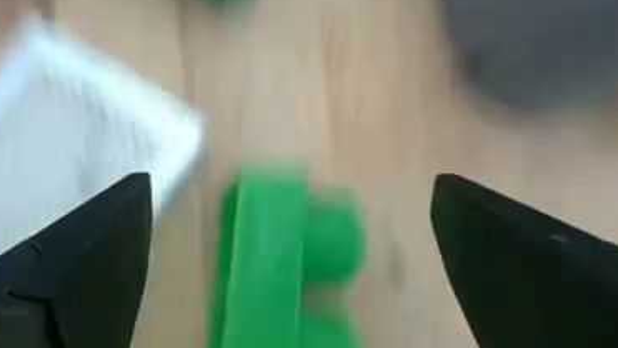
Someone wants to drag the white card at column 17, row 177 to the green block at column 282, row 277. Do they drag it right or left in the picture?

right

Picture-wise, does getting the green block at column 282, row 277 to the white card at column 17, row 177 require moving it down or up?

up

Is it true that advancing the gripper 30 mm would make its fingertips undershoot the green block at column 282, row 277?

no

